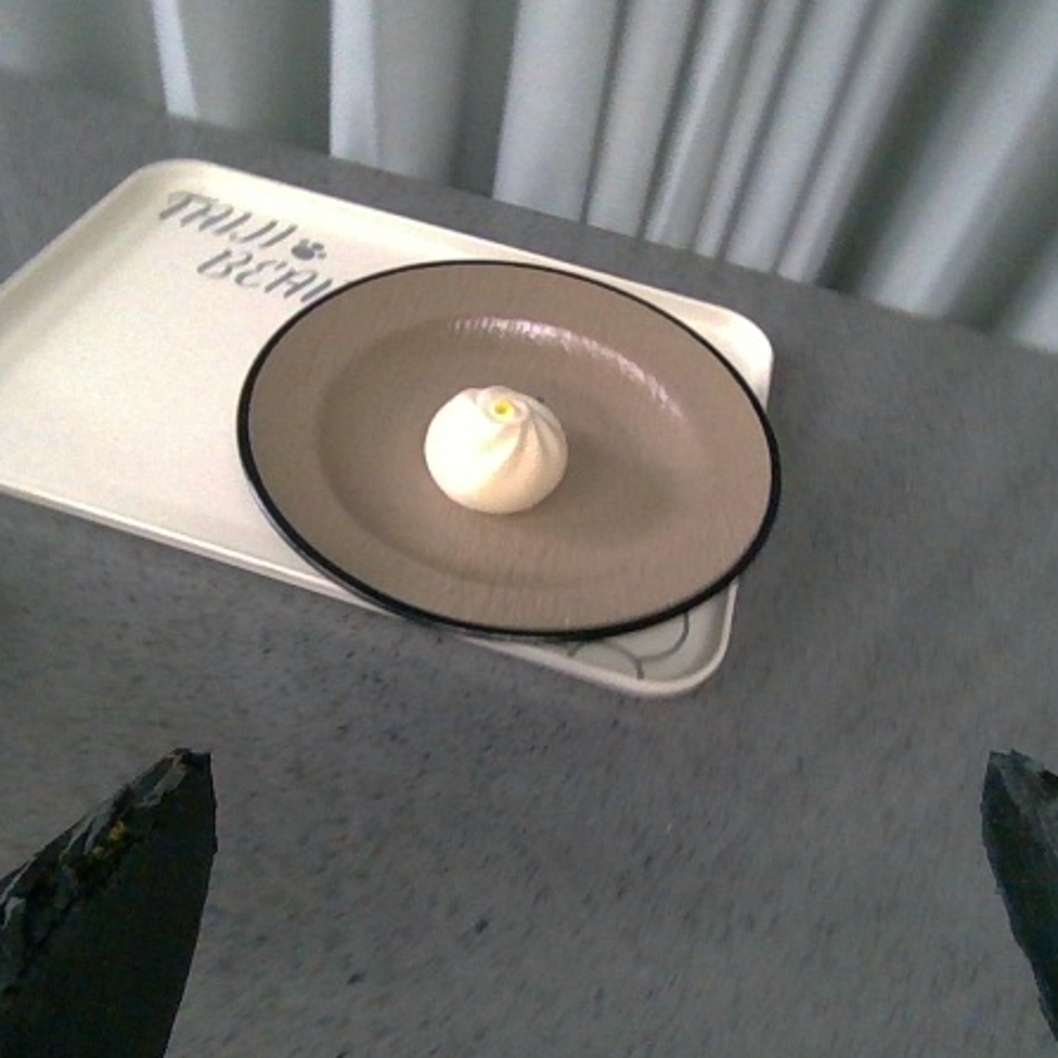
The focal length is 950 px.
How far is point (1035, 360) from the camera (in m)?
0.56
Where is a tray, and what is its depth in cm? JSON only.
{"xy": [81, 391], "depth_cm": 43.1}
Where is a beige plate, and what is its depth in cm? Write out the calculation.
Position in the image: (659, 510)
Edge pixels: (240, 416), (776, 483)
Apparent span = sqrt((776 - 240)^2 + (483 - 416)^2) = 540 px
Actual span ≈ 21.6 cm
Distance = focal length * actual span / apparent span = 950 * 21.6 / 540 = 38.0 cm
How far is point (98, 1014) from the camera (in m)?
0.08
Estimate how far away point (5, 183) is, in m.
0.54
